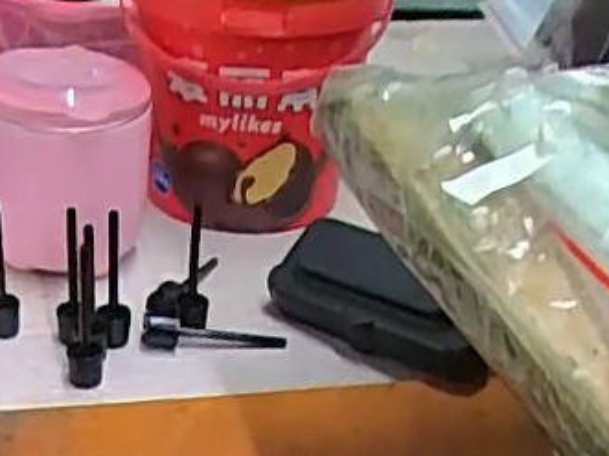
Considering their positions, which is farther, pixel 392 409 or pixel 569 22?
pixel 569 22

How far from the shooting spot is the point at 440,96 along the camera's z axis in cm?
32.5

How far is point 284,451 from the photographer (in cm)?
40.1

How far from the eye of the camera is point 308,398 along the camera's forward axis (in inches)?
17.05

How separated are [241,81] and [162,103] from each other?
0.154 feet

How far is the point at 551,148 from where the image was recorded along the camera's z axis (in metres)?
0.28

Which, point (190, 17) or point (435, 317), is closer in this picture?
point (435, 317)

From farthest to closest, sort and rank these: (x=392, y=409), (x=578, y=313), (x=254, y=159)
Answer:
(x=254, y=159)
(x=392, y=409)
(x=578, y=313)

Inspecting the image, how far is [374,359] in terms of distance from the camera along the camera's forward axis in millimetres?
464

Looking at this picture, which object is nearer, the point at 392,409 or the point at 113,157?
the point at 392,409

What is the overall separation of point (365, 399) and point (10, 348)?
15.6 centimetres

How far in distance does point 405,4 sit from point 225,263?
0.45m

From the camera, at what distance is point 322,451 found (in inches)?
15.80

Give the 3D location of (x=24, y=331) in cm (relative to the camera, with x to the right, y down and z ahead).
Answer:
(-12.4, 4.6, 46.3)

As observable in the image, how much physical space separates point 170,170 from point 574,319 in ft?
1.17

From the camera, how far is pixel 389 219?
0.974 ft

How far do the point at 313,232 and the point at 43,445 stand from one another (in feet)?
0.53

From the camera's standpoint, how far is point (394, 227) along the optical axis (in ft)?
0.96

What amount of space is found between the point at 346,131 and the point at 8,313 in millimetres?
196

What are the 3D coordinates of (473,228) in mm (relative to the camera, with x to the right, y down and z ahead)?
(41, 1, 265)

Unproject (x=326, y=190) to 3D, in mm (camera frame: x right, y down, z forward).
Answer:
(11, -19, 543)

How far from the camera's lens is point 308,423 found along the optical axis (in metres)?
0.42

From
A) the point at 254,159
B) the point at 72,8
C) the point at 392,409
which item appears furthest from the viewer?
the point at 72,8
